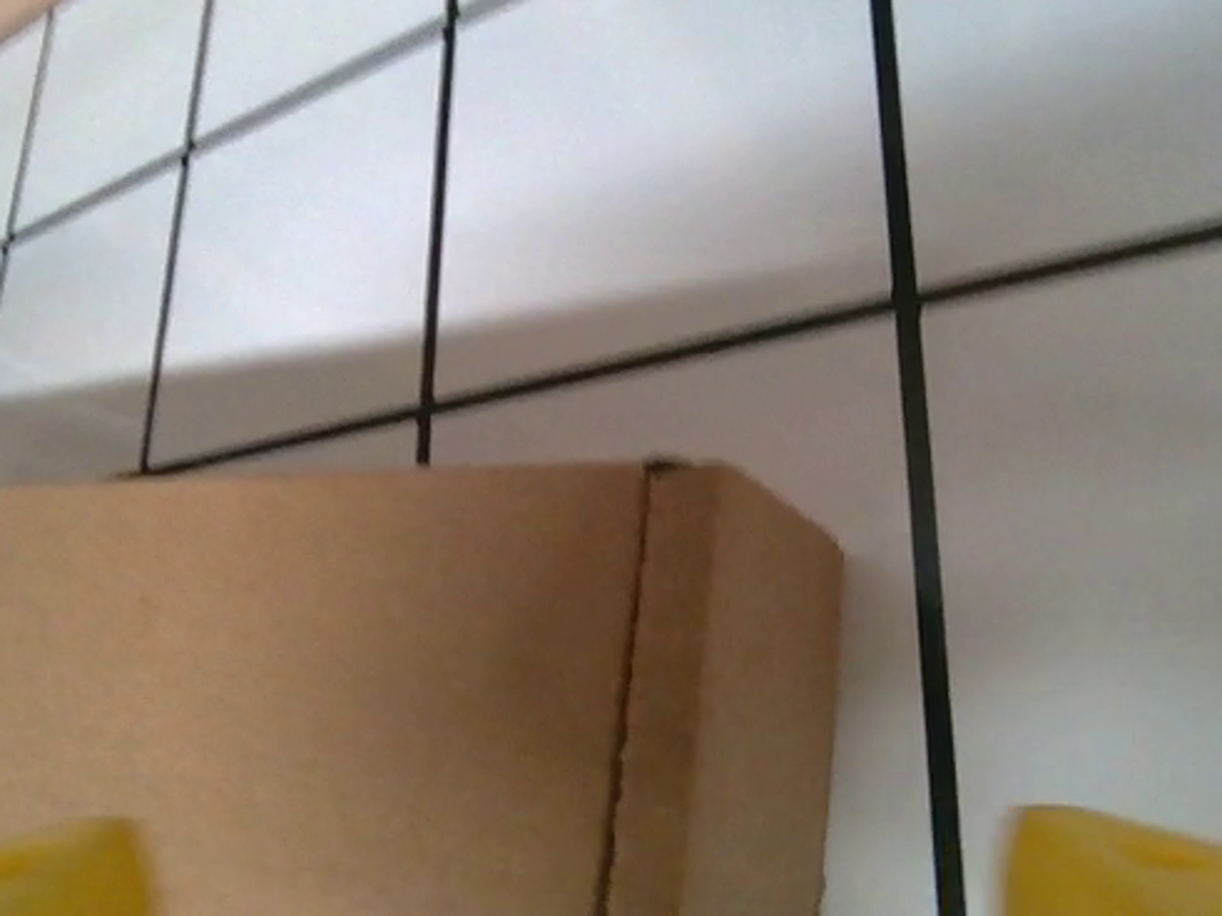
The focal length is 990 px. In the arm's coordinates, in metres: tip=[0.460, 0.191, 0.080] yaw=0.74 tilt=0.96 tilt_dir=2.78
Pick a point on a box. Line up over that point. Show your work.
Box: pixel (255, 720)
Going straight down, the gripper lands at: (654, 865)
Error right in the picture ≈ -0.063 m
Error up in the picture ≈ 0.021 m
Picture right, in the arm's axes = (cos(yaw), sin(yaw)) = (cos(0.74), sin(0.74)) = (0.738, 0.674)
Picture up, in the arm's axes = (-sin(yaw), cos(yaw)) = (-0.674, 0.738)
Move = error right × picture right + error up × picture up = -0.063 × (0.738, 0.674) + 0.021 × (-0.674, 0.738) = (-0.061, -0.027) m
Target = tip + move = (0.460, 0.191) + (-0.061, -0.027) = (0.399, 0.164) m
Distance to move = √((-0.061)² + (-0.027)²) = 0.067 m
Already lined up (within 0.02 m)? 0.067 ≥ 0.02, so no
